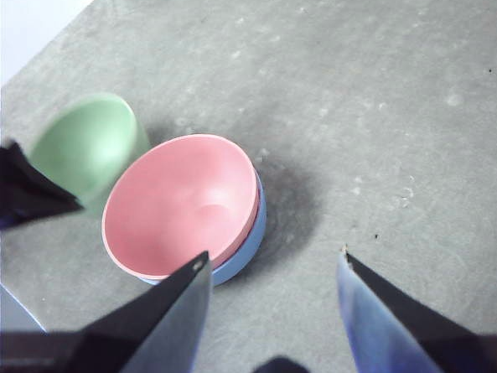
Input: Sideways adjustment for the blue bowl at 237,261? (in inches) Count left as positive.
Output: +1.3
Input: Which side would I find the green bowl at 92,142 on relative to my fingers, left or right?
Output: left
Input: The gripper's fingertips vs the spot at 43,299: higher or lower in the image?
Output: Higher.
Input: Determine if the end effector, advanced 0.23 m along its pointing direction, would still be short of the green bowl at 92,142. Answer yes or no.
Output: Yes.
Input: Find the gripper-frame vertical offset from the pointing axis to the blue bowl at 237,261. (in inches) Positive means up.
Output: -4.4
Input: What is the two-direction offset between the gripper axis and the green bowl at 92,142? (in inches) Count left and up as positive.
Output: +9.4, -2.1
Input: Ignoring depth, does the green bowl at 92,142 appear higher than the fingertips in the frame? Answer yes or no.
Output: Yes.
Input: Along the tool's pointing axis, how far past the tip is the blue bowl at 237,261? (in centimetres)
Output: 17.4
